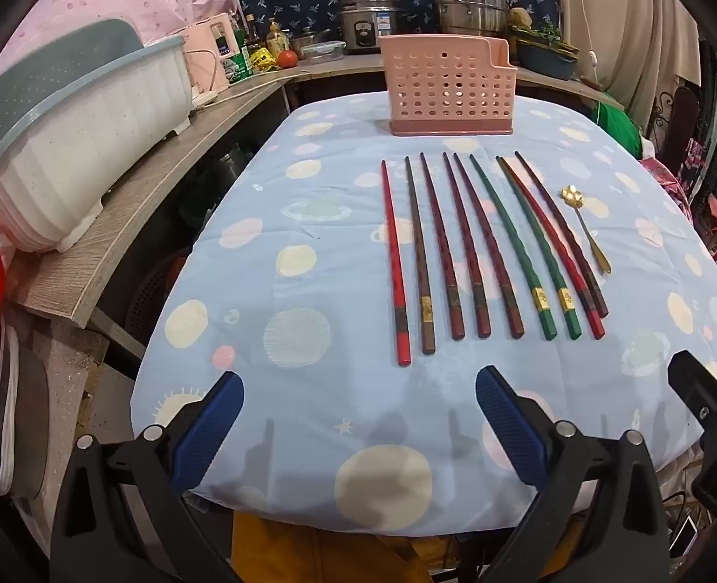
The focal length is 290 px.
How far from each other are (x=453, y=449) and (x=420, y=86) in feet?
1.25

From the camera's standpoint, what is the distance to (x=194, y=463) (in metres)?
0.07

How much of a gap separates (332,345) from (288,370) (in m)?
0.03

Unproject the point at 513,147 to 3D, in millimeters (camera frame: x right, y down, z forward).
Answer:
(205, -190, 303)

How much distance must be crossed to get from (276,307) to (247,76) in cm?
89.6

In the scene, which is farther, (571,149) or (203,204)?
(203,204)

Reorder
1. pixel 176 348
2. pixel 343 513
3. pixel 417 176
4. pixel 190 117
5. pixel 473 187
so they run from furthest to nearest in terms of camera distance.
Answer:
pixel 190 117
pixel 417 176
pixel 473 187
pixel 176 348
pixel 343 513

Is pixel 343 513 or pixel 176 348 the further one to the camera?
pixel 176 348

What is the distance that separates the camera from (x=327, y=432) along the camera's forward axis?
0.15m

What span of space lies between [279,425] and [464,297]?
14.6cm

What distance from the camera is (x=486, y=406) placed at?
101 mm

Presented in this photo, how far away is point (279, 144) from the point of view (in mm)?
391

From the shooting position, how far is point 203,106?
43.7 cm

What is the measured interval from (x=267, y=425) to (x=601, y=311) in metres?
0.24

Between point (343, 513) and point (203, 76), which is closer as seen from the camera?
point (343, 513)

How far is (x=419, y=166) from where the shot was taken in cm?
29.4

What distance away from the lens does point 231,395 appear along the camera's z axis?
101mm

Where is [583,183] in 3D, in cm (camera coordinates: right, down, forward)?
(27.1, -12.8, 24.6)

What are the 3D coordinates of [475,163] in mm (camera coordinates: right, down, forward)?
(134, -145, 284)

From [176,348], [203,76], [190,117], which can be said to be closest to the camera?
[176,348]

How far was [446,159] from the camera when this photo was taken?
0.966ft

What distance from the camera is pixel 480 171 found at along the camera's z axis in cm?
27.3

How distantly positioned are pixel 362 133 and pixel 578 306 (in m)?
0.35
